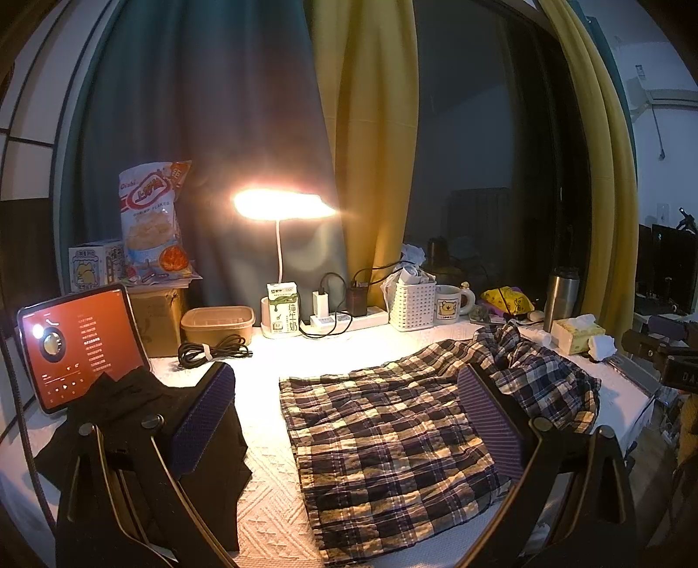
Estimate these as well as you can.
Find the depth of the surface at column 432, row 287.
61.9 centimetres

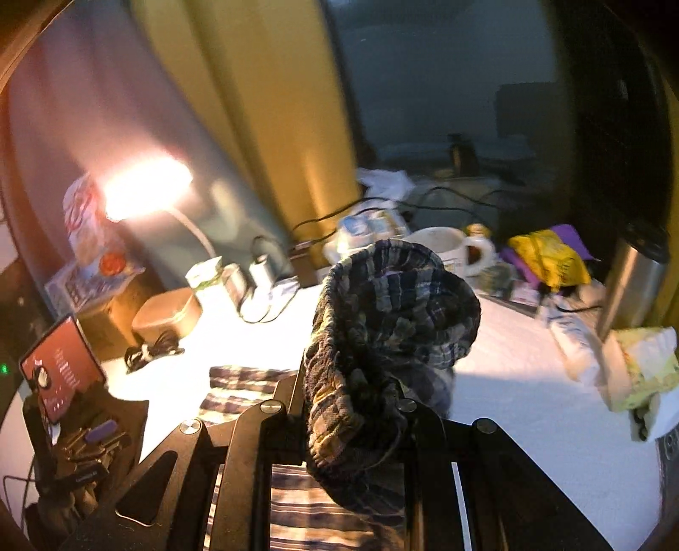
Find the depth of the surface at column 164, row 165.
27.3 centimetres

